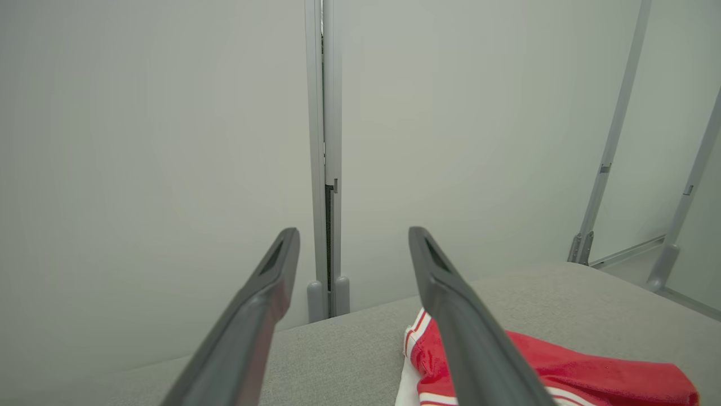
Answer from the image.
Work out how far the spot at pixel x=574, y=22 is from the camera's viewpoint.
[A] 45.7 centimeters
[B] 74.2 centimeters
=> B
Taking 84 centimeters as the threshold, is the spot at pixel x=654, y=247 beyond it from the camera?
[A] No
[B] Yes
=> B
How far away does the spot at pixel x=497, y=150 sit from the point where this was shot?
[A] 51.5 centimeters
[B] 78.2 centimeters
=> B
